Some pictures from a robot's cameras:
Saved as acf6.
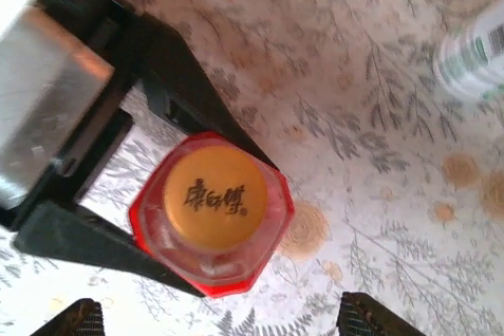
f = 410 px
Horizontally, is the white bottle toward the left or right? right
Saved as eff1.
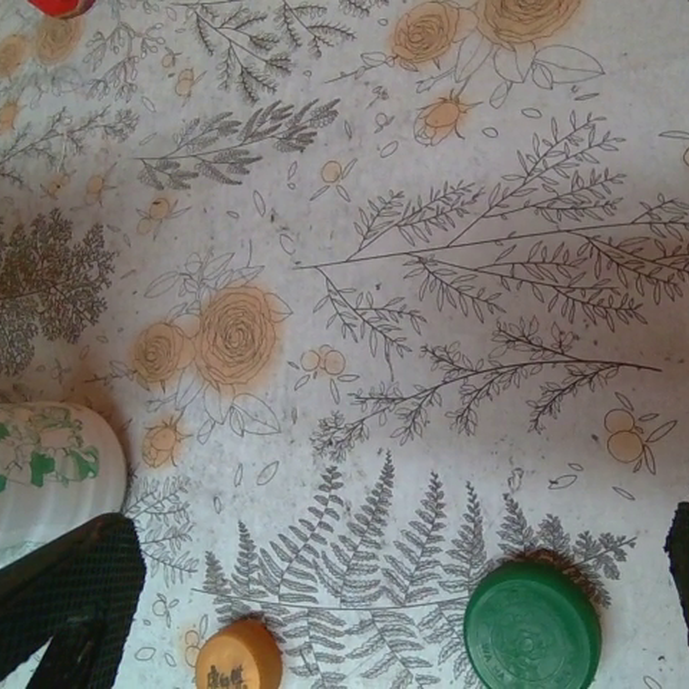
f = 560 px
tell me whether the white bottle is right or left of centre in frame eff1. left
